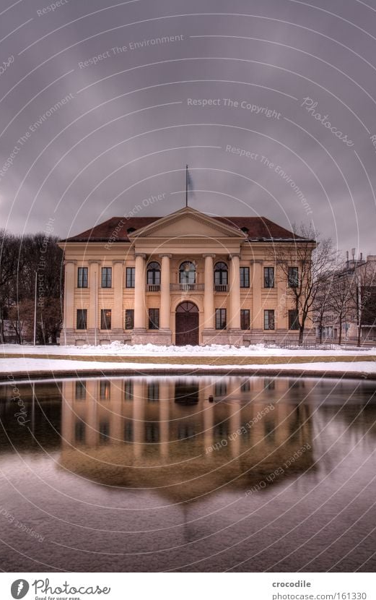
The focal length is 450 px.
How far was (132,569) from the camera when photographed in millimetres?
4424

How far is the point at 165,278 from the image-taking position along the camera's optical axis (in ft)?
168

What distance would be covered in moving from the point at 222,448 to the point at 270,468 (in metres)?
1.66

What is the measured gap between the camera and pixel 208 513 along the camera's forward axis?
5.72 m

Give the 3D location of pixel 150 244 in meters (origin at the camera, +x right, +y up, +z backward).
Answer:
(-4.27, 6.29, -51.49)

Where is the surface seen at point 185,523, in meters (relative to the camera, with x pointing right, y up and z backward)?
(-0.03, -2.68, -5.43)

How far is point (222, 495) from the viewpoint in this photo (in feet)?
20.9

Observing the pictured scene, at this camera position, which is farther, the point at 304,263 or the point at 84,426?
the point at 304,263

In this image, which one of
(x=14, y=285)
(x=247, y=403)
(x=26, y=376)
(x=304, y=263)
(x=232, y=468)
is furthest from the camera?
(x=14, y=285)

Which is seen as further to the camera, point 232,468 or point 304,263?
point 304,263

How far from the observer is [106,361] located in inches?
1187

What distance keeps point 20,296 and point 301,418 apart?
191 ft

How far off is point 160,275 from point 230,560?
49492 millimetres

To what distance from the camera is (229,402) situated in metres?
15.6

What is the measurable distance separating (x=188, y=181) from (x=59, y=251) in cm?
2918

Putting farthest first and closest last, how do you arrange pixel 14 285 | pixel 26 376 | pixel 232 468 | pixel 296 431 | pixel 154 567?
pixel 14 285 → pixel 26 376 → pixel 296 431 → pixel 232 468 → pixel 154 567

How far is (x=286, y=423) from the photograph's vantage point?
11.8 m

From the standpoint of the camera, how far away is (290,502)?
6.08 meters

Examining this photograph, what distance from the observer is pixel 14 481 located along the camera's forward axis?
23.4 feet

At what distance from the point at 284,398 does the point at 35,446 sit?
9741mm

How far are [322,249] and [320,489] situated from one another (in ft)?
164

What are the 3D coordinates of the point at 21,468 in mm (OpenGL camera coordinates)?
(-2900, -2919, -7861)

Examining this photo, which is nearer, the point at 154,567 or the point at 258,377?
the point at 154,567
